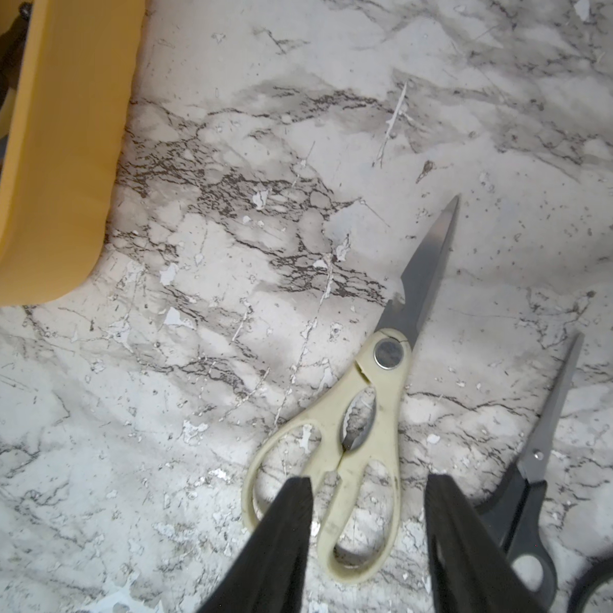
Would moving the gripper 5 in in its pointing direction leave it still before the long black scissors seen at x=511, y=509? No.
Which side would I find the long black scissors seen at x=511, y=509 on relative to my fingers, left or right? right
